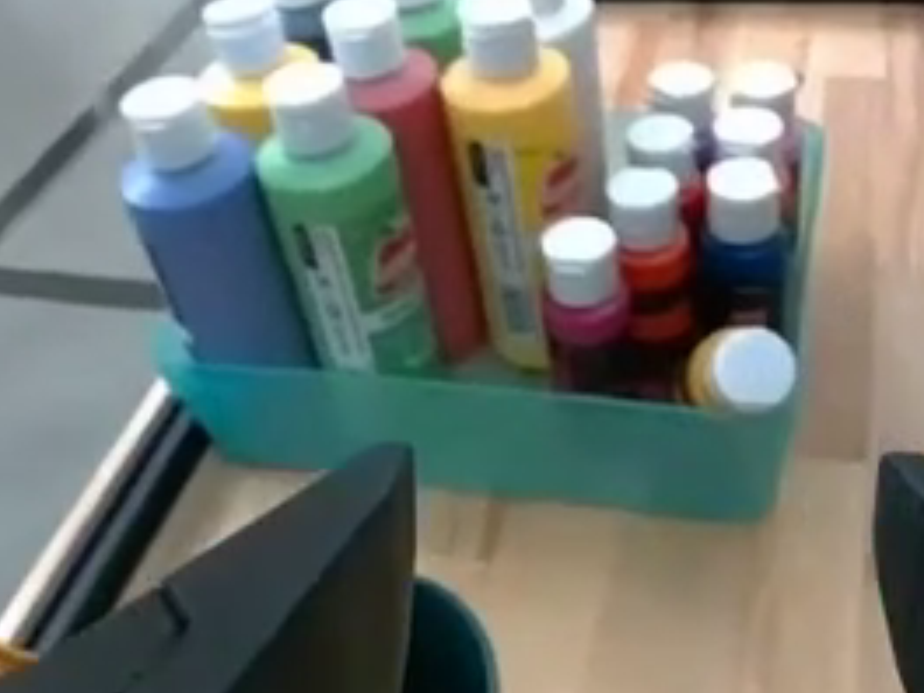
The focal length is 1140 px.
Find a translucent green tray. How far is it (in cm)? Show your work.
Position in the image: (509, 439)
Edge pixels: (188, 404), (785, 453)
Size in pixels = sqrt((785 - 188)^2 + (453 - 404)^2) = 599 px
Actual size ≈ 23.5 cm
Depth = focal length * actual size / size in pixels = 1140 * 23.5 / 599 = 44.7 cm
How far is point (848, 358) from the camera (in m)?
0.487
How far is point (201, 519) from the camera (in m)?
0.460
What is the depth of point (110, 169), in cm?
222.5
